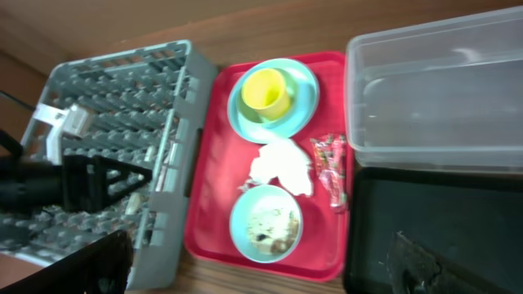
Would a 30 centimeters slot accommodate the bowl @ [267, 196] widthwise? Yes
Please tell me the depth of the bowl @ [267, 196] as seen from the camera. Maybe 46.4 centimeters.
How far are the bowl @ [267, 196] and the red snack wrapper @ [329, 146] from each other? Approximately 13.8 centimeters.
